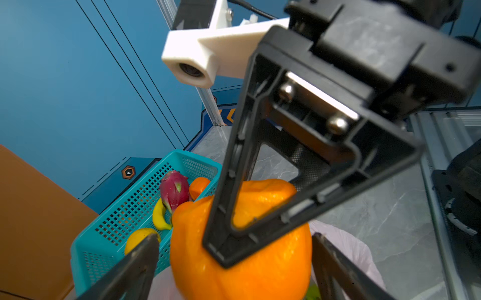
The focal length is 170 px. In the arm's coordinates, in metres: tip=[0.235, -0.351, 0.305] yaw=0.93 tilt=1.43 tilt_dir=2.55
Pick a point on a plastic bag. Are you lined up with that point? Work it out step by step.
Plastic bag: at (361, 260)
Where the gripper would land if it went straight down: (233, 244)
Error right in the picture ~ 0.101 m
Error up in the picture ~ 0.035 m (measured in the arm's xy plane; from this camera angle, the point appears below the landing spot)
Picture right, in the arm's axes = (cos(yaw), sin(yaw)) = (cos(0.93), sin(0.93)) = (0.598, 0.802)
Picture up, in the arm's axes = (-sin(yaw), cos(yaw)) = (-0.802, 0.598)
Move = error right * picture right + error up * picture up = 0.101 * (0.598, 0.802) + 0.035 * (-0.802, 0.598) = (0.032, 0.102) m
Target = tip + move = (0.235, -0.351) + (0.032, 0.102) = (0.267, -0.249) m
Distance to move = sqrt(0.032**2 + 0.102**2) = 0.107 m
Lined up (within 0.02 m)? 0.107 >= 0.02, so no
